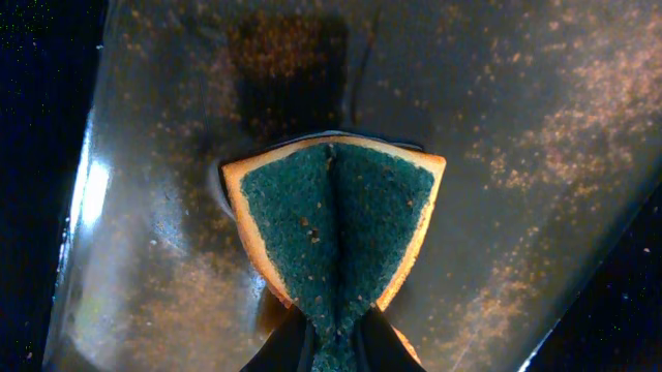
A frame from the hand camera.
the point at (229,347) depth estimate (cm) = 12.0
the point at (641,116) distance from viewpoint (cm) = 11.2
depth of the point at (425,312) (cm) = 12.8
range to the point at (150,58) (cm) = 8.4
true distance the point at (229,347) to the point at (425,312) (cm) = 7.4
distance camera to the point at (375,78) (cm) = 9.4
